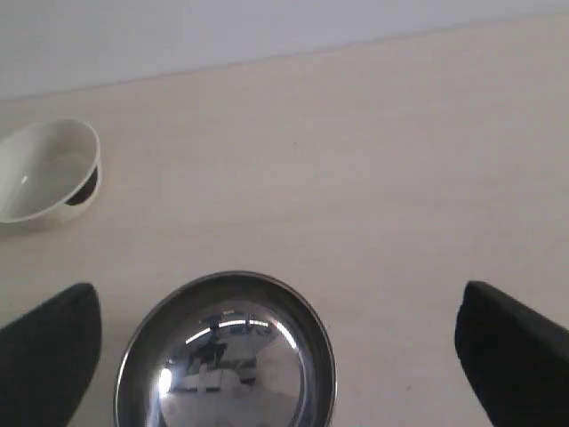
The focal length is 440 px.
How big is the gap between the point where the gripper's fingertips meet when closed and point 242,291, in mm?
207

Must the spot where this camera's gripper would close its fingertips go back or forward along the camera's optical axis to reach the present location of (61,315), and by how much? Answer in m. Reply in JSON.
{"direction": "back", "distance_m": 0.021}

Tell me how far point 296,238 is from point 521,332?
30.1 cm

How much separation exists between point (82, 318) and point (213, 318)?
0.23 meters

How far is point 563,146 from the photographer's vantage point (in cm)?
40.8

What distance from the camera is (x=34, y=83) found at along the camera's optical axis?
21.51 inches

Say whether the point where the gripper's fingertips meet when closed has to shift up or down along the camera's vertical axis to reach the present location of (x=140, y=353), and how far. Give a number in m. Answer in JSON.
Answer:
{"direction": "down", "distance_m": 0.076}

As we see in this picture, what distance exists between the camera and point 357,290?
355mm

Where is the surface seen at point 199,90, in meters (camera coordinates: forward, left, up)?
(0.532, 0.101, 0.128)

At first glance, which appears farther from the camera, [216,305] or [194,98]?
[194,98]

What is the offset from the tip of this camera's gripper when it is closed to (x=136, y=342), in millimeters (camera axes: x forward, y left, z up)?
(179, 99, -67)

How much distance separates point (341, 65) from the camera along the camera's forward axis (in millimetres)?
522

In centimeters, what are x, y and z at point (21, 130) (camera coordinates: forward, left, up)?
(46.3, 27.4, 6.9)

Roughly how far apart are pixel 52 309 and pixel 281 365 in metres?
0.25

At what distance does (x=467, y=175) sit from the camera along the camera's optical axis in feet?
1.32

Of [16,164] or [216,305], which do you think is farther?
[16,164]

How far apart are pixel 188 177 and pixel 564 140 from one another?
0.36 meters

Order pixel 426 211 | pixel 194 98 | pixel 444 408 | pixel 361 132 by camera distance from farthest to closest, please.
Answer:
pixel 194 98, pixel 361 132, pixel 426 211, pixel 444 408

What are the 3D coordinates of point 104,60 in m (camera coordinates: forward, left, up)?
(0.525, 0.212, 0.162)

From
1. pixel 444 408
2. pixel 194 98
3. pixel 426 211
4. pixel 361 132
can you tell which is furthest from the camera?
pixel 194 98

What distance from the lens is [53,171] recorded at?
19.19 inches

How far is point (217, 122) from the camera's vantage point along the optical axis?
0.50m

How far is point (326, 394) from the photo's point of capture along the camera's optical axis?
0.910 feet

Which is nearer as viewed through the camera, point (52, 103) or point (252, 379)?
point (252, 379)

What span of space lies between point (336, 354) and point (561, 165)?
0.26 m

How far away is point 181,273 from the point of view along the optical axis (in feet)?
1.27

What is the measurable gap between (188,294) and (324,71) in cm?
32.0
